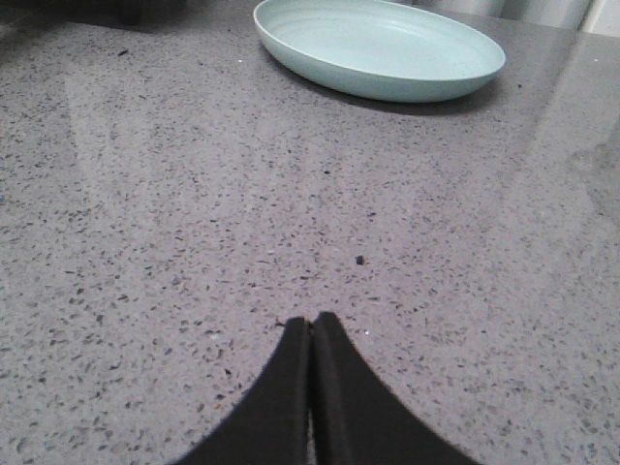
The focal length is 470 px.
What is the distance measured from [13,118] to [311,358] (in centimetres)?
23.8

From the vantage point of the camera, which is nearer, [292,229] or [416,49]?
[292,229]

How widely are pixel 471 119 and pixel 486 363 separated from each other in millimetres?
213

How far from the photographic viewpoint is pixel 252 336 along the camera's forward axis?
0.163 m

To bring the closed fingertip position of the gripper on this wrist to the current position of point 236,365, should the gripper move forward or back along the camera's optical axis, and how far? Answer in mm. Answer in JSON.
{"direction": "forward", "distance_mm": 36}

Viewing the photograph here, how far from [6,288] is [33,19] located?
290mm

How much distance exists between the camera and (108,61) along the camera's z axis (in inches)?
12.78

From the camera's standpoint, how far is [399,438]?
6.6 cm

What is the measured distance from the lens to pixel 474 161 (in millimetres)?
287

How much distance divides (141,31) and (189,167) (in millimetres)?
201

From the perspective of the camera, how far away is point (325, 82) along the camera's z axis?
32.3cm

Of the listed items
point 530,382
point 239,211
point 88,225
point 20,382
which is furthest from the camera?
point 239,211

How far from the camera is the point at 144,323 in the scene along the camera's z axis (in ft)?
0.529

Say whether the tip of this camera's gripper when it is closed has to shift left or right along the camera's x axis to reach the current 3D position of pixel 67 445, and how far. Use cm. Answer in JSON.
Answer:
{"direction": "left", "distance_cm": 6.6}

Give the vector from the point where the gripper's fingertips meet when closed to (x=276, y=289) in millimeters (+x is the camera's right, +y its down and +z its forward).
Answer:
(-15, -6, 65)

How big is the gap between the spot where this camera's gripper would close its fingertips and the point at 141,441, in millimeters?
57

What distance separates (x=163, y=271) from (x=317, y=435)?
0.105 metres

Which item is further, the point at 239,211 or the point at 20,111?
the point at 20,111

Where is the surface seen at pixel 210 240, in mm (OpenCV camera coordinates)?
(-43, 8, 198)

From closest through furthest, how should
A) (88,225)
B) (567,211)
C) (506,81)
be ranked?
(88,225)
(567,211)
(506,81)

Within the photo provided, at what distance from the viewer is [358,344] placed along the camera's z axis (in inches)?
6.58

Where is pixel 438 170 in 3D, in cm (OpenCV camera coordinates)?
(7.2, -3.0, 27.3)

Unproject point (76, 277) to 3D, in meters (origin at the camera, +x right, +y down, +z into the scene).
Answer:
(-0.086, 0.020, 0.173)

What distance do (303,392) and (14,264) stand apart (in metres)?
0.142

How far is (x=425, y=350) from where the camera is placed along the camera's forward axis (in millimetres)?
169

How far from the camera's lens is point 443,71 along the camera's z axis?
39.3cm

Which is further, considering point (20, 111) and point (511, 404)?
point (20, 111)
